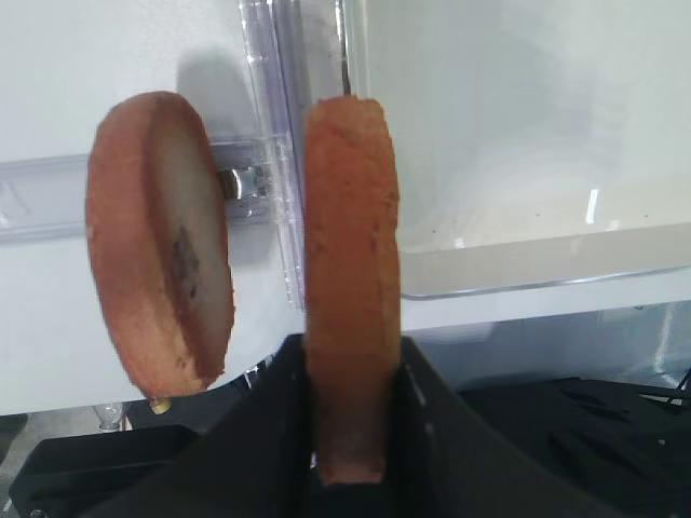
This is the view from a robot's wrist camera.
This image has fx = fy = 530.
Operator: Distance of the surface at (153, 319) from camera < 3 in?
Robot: no
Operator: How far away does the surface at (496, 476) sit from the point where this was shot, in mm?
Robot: 66
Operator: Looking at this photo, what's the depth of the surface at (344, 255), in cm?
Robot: 9.2
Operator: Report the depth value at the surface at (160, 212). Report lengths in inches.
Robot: 5.3
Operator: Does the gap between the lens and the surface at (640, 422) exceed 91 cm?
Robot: no
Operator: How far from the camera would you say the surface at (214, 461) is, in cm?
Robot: 7.0
